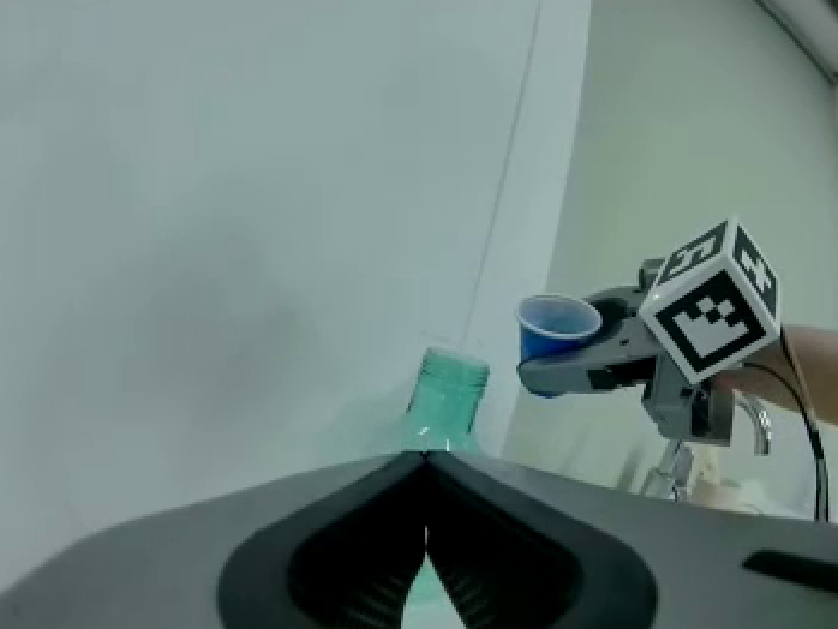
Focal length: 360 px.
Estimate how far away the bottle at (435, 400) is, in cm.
32.2
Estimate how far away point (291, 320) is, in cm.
41.0
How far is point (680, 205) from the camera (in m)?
0.701
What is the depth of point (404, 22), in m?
0.445
